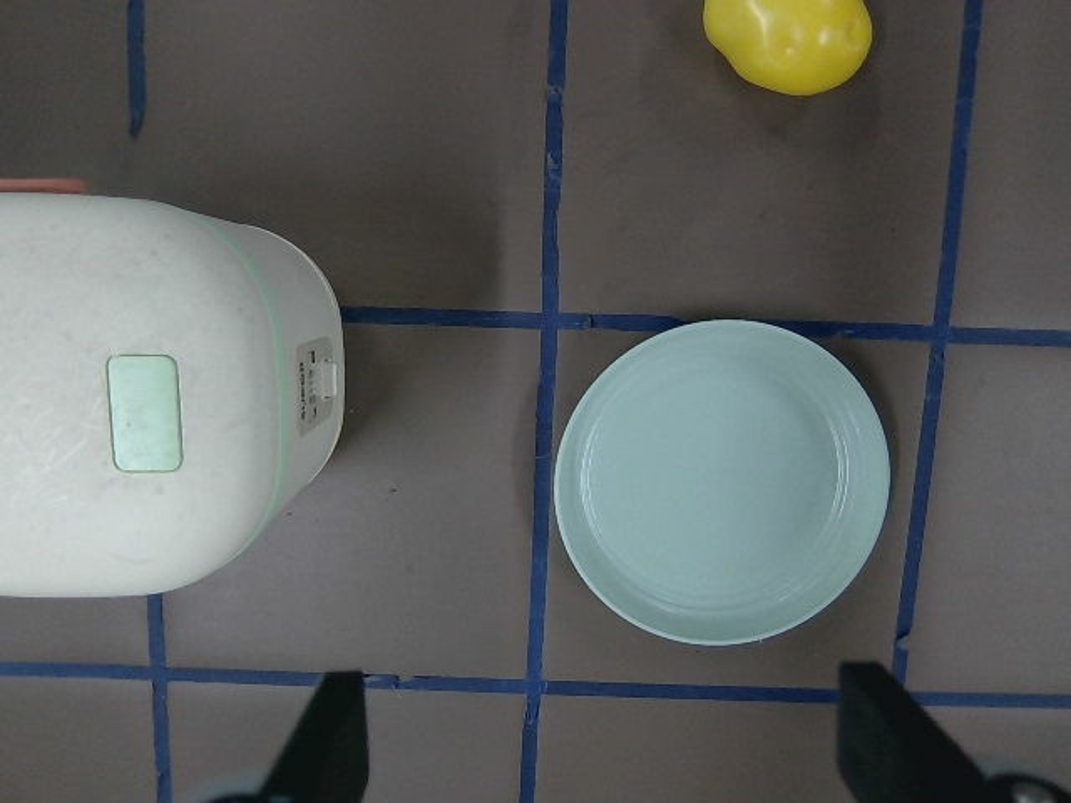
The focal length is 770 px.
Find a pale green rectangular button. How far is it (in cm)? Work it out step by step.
Position in the image: (143, 380)
Endpoints: (142, 354), (147, 471)
Span in the image = √((147 - 142)² + (471 - 354)²) = 117 px
Physical span ≈ 4.5 cm
Depth = focal length · physical span / span in the image = 770 · 4.5 / 117 = 29.6 cm
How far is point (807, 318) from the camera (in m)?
0.471
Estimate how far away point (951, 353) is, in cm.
47.4
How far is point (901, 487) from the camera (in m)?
0.488
